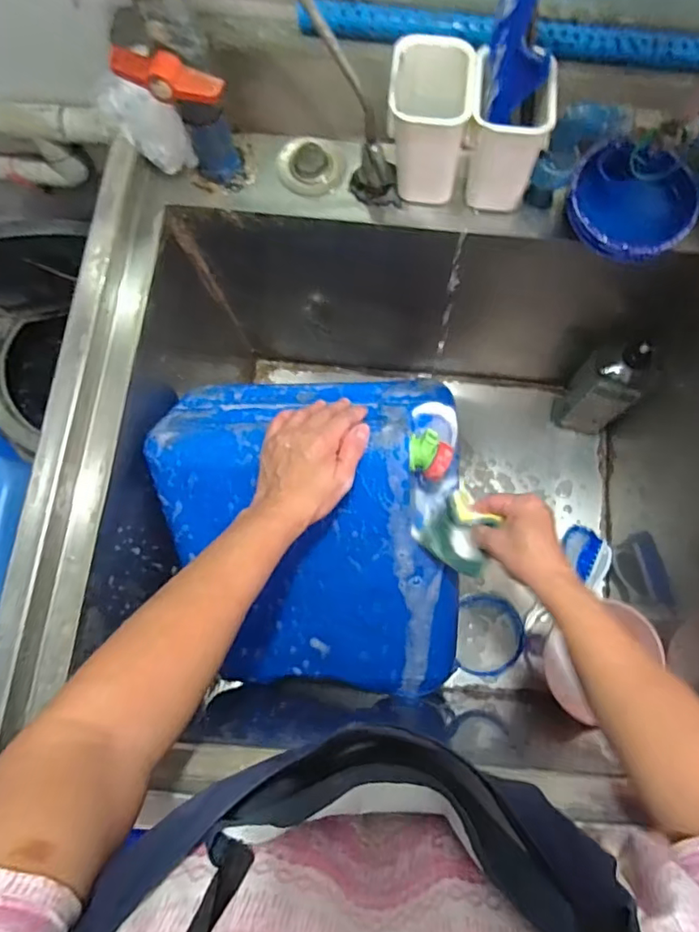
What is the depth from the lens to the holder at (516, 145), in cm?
52.1
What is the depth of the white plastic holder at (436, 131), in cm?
51.6
